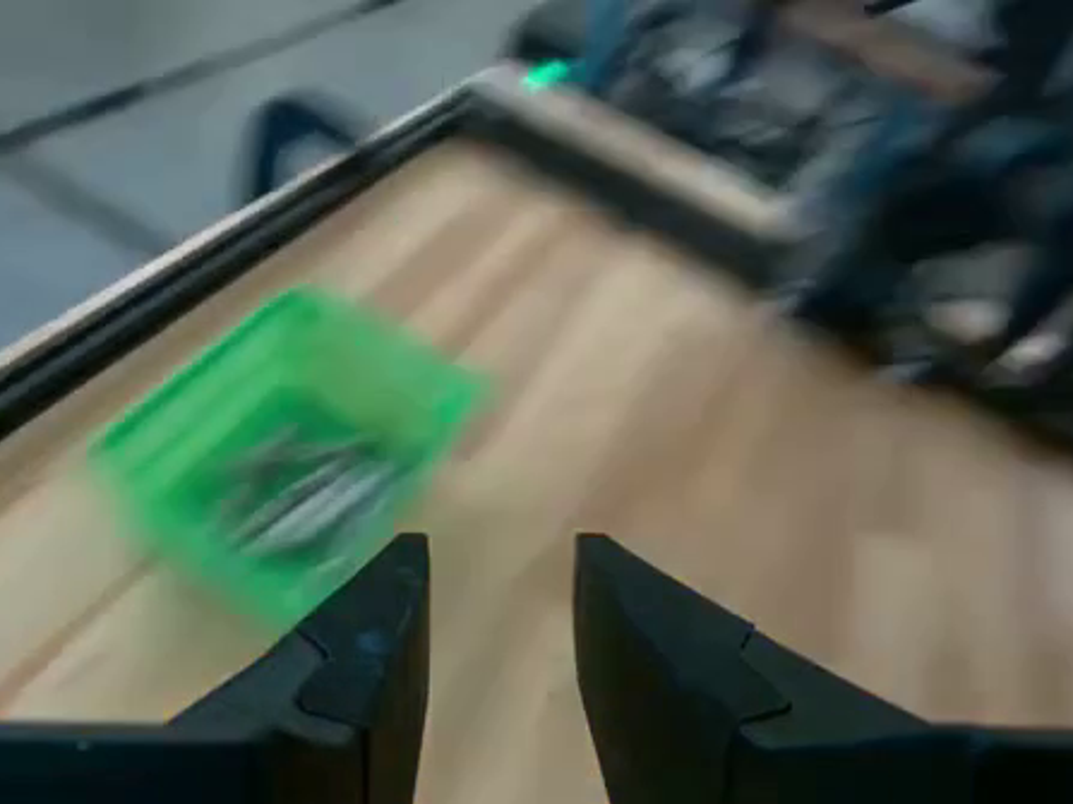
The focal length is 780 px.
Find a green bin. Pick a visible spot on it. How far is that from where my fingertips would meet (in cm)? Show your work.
Where the fingertips would meet: pixel (509, 574), depth ≈ 11.0 cm
Green bin: pixel (284, 457), depth ≈ 37.8 cm
Forward = object depth − fingertip depth = 37.8 − 11.0 = 26.8 cm
Right of the fingertips ≈ -8.4 cm
Down from the fingertips ≈ -1.0 cm
Total distance = √(forward² + right² + down²) = √(26.8² + (-8.4)² + (-1.0)²) = 28.1 cm
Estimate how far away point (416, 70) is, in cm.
277.1
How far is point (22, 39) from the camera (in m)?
2.234
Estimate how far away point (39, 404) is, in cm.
36.9
